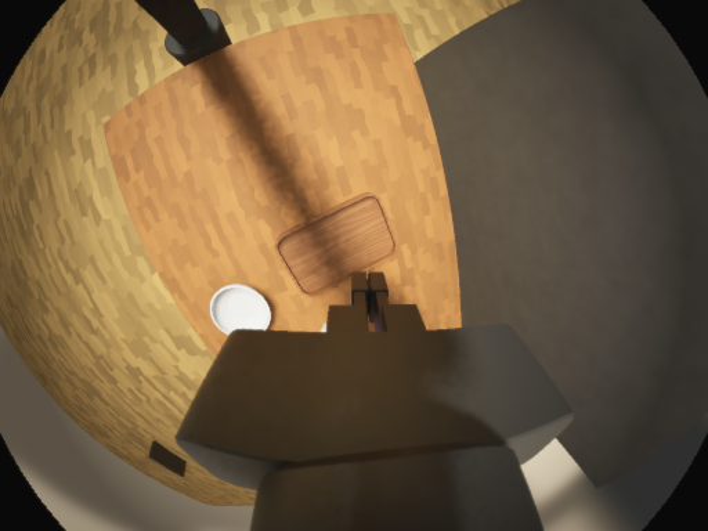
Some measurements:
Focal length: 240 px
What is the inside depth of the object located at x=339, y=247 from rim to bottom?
1.1 cm
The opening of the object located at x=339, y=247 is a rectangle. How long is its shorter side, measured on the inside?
10.3 cm
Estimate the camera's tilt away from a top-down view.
26 deg
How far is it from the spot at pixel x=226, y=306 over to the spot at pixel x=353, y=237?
23.6 cm
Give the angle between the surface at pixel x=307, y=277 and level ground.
1 deg
